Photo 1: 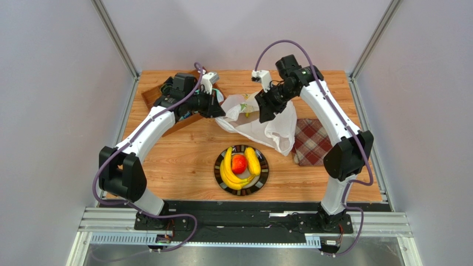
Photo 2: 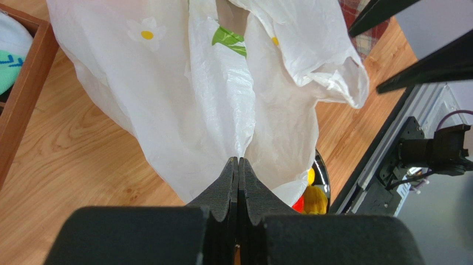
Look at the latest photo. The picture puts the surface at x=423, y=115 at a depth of 61.2 cm.
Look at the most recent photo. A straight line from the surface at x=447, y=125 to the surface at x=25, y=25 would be 90.4 cm long.
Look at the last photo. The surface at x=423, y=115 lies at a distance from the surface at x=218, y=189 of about 71.0 cm.
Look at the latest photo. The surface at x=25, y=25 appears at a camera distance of 23.5 cm.
